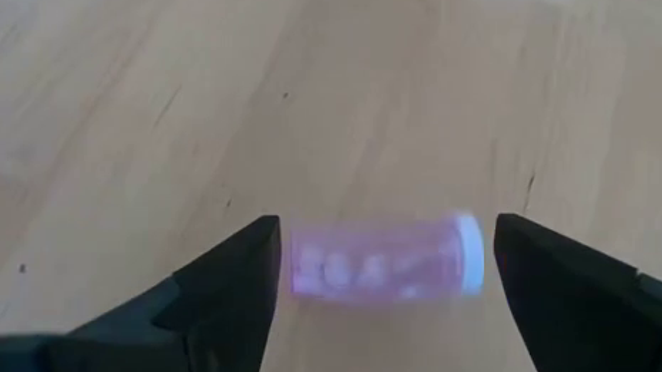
In the camera image, which side of the pink bottle is the hand on: right or left? Return JSON.
=> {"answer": "left"}
Is the white cap at pixel <466, 221> within the 6 inches mark from the gripper's fingertips when measured in a straight line? Return JSON.
=> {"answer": true}
If the gripper has to get away from the pink bottle, which way should it move vertically in the image, down or up? Return JSON.
=> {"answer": "up"}
